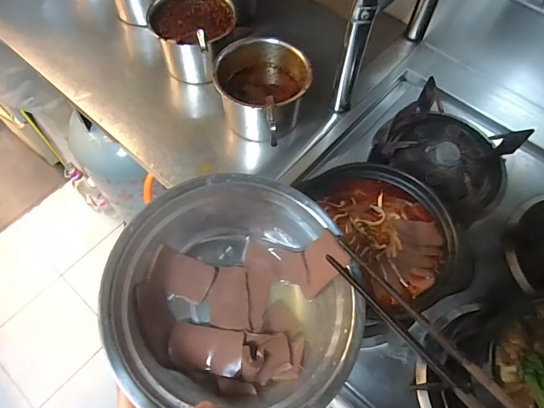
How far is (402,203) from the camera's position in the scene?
1.689 ft

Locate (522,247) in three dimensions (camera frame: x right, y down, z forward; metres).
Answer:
(0.371, 0.065, 0.598)

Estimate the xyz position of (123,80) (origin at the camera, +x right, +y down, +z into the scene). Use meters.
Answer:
(-0.294, -0.244, 0.790)

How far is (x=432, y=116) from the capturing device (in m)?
0.689

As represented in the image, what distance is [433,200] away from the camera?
0.511 meters

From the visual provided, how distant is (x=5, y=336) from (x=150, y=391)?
4.058ft

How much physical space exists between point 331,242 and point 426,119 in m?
0.455

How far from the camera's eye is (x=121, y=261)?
0.968 ft

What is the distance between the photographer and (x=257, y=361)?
1.033ft

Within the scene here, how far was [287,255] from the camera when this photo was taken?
0.358 metres

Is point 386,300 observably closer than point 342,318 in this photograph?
No

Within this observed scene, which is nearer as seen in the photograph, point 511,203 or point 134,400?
point 134,400

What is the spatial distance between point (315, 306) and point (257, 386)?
8.0 cm

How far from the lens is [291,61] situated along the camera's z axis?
0.682 metres

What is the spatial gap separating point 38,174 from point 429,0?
1655mm

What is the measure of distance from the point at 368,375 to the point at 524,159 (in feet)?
1.462

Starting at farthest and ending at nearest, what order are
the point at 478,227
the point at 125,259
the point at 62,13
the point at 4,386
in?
the point at 4,386 > the point at 62,13 > the point at 478,227 > the point at 125,259

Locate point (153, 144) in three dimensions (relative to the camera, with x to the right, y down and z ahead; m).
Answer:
(-0.204, -0.102, 0.689)

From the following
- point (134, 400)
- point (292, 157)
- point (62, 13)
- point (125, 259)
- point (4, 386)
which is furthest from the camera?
point (4, 386)

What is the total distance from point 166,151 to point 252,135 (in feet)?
0.498

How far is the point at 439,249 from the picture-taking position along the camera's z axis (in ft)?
1.619

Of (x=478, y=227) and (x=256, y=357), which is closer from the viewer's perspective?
(x=256, y=357)

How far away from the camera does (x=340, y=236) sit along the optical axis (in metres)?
0.327
